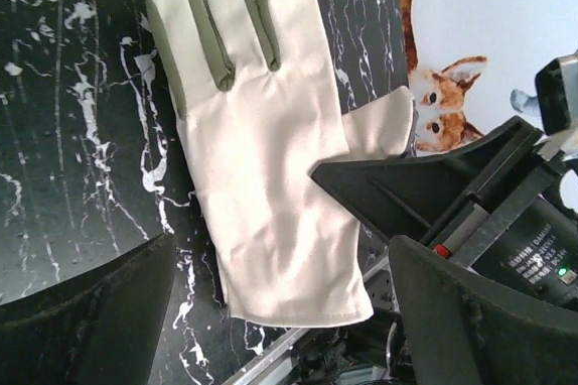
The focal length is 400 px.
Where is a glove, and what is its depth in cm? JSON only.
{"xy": [242, 43], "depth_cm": 23.2}
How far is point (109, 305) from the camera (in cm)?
9.4
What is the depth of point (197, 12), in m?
0.230
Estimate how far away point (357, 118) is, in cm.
24.7
